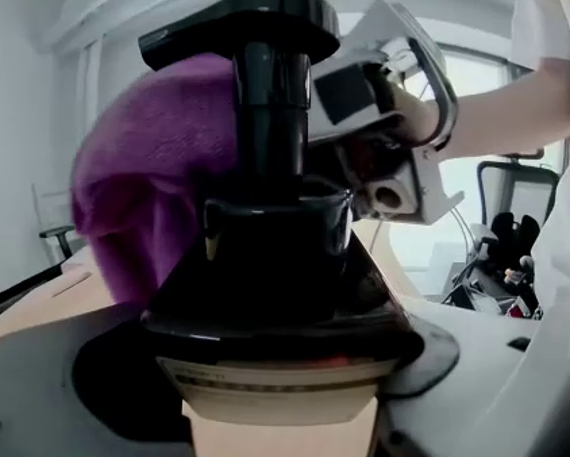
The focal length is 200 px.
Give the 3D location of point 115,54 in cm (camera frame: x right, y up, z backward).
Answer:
(-132.9, 131.5, -92.0)

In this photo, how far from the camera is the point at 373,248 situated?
56.4cm

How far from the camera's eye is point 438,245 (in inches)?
53.08

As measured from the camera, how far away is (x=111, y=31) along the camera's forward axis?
0.778 m

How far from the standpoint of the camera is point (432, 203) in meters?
0.119

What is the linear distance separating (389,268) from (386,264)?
1.9 cm

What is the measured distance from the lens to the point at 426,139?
10.2 centimetres

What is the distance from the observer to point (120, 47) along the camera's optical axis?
35.41 inches

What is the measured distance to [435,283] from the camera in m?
1.454

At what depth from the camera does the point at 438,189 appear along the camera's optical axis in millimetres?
119

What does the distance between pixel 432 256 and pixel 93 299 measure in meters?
1.814

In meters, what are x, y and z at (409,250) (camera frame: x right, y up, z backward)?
(0.894, -0.182, -1.384)

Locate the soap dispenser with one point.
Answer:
(266, 249)
